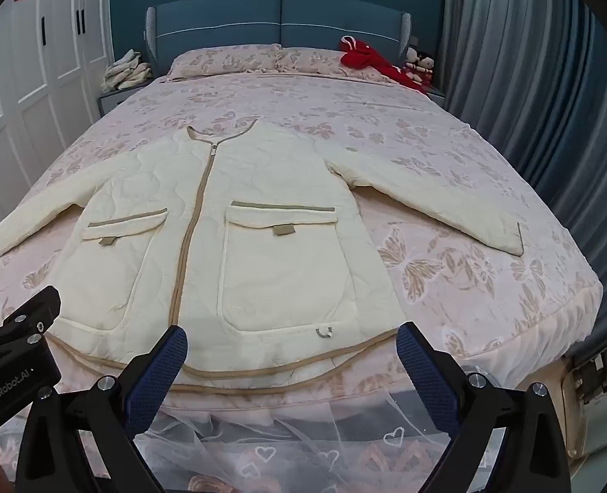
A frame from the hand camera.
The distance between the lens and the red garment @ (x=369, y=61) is 1.282 m.
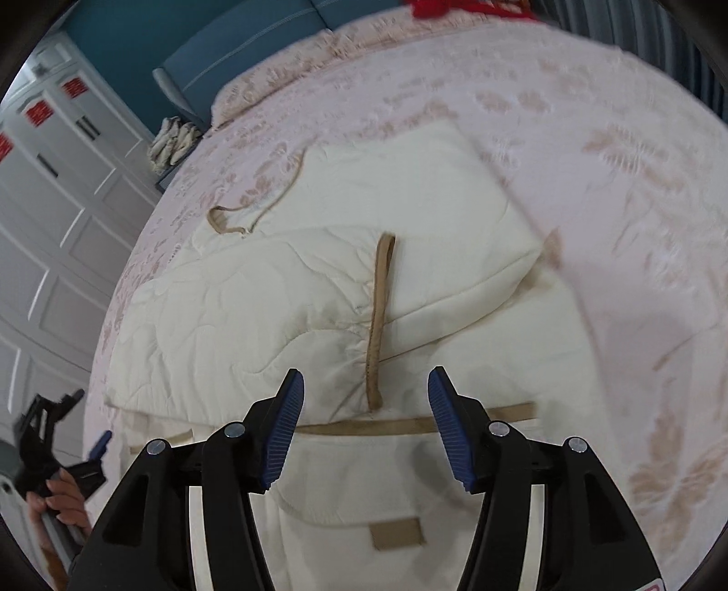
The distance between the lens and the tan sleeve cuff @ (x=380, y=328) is 0.167 m.
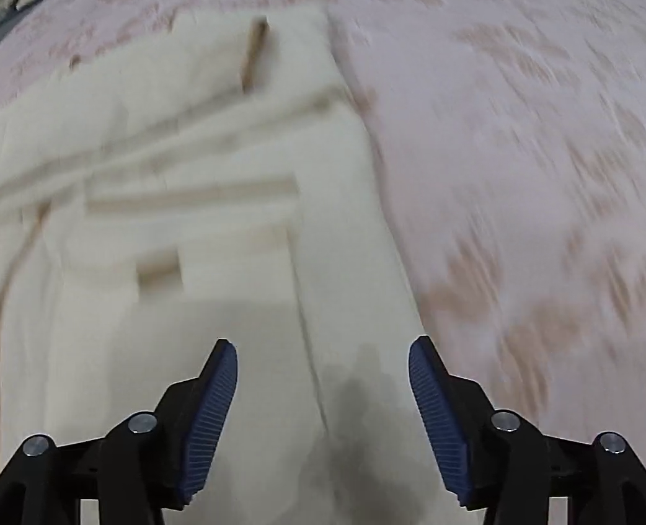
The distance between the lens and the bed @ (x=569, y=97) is 0.288 m.
